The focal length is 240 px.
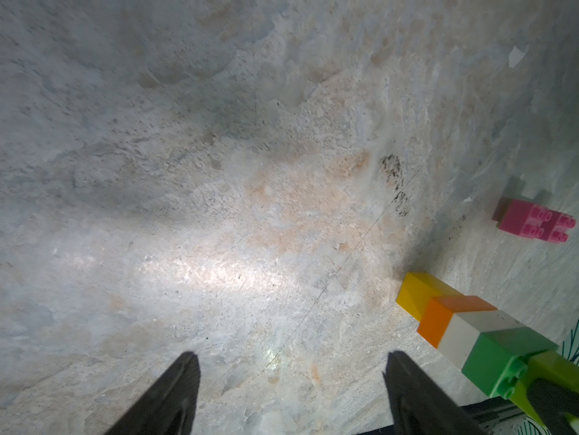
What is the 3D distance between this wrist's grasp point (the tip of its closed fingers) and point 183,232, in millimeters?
91

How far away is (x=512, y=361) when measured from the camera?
0.472 ft

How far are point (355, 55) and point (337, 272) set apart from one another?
0.14 m

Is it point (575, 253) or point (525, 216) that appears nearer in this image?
point (525, 216)

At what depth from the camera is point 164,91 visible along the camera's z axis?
0.393 feet

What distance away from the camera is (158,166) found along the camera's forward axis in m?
0.13

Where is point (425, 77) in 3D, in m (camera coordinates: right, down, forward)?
(0.096, -0.092, 0.173)

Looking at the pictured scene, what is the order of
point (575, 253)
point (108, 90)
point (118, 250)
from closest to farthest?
point (108, 90)
point (118, 250)
point (575, 253)

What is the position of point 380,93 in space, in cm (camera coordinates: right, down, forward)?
(6.1, -7.7, 16.4)

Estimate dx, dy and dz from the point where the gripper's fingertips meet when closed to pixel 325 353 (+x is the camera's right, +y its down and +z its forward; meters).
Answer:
(0.033, 0.067, 0.131)

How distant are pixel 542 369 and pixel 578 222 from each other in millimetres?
349

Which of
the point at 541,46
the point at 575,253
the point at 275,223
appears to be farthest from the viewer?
the point at 575,253

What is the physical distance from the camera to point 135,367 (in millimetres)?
157

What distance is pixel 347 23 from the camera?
0.14m

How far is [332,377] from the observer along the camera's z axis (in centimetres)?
23.9

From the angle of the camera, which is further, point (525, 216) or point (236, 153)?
point (525, 216)

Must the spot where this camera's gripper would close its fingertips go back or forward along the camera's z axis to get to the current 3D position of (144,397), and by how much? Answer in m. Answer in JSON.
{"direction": "back", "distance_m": 0.025}

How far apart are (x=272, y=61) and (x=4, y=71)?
0.367 feet

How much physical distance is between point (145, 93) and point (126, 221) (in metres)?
0.06

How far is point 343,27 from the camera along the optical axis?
0.466 ft

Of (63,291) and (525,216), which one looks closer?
(63,291)

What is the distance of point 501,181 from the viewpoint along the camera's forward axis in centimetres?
24.5

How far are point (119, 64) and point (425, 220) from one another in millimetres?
237

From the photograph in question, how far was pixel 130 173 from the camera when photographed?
0.408 feet

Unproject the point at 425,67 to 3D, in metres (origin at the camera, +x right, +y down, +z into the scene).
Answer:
(0.095, -0.098, 0.171)

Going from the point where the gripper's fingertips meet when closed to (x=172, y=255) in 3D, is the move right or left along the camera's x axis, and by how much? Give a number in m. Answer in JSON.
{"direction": "left", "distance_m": 0.071}

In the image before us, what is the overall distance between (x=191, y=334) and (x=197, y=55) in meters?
0.16
